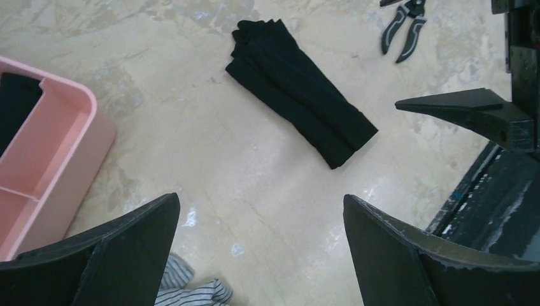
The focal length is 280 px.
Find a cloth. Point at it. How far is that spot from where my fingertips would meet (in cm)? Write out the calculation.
Where the fingertips would meet: at (259, 199), depth ≈ 14.8 cm
Cloth: at (270, 67), depth ≈ 37.7 cm
Ahead = object depth - fingertip depth = 37.7 - 14.8 = 22.9 cm
Right of the fingertips ≈ 0.4 cm
Down from the fingertips ≈ -14.4 cm
Total distance = √(ahead² + right² + down²) = √(22.9² + 0.4² + (-14.4)²) = 27.1 cm
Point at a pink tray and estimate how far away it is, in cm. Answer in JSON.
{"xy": [51, 159], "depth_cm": 32.9}
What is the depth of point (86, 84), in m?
0.362
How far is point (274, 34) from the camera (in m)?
0.403
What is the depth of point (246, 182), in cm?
36.9
